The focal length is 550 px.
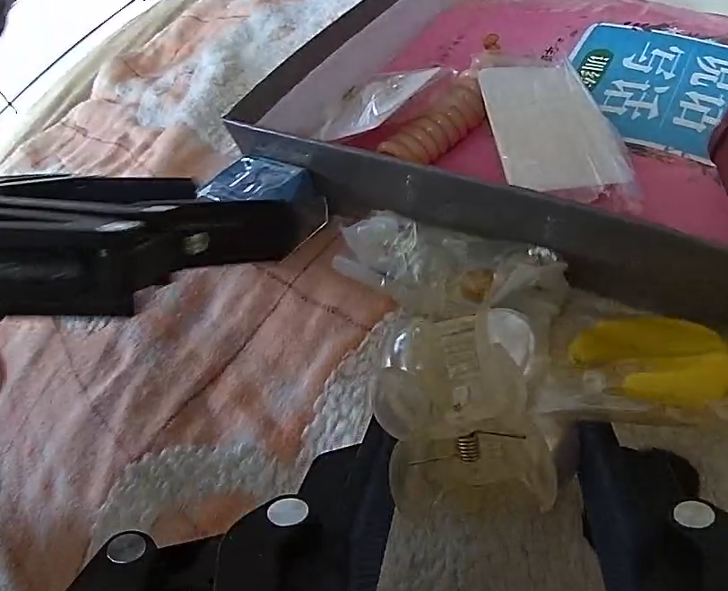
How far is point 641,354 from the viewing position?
0.356 ft

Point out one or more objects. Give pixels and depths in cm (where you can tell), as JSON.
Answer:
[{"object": "clear hair clip", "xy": [469, 401]}, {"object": "yellow packet", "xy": [720, 374], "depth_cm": 10.1}]

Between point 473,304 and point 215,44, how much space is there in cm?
34.2

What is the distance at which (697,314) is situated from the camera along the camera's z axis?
126 mm

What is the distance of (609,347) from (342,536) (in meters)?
0.07

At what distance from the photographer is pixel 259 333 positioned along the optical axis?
0.595ft

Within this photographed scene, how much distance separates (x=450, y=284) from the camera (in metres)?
0.14

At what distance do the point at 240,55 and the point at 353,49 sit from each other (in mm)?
133

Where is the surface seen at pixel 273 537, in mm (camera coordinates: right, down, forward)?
(-15, 36, 76)

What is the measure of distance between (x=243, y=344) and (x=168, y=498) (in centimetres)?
5.7

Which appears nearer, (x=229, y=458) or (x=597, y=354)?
(x=597, y=354)

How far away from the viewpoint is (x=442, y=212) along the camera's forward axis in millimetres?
160

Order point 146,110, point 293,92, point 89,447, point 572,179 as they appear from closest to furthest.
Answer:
point 572,179 → point 89,447 → point 293,92 → point 146,110

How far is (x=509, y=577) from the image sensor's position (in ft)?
0.36

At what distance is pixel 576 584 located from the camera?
4.06 inches

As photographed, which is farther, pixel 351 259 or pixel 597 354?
pixel 351 259

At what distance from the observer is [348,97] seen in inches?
8.93

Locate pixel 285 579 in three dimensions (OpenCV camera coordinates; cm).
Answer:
(-1.3, 4.0, 7.0)
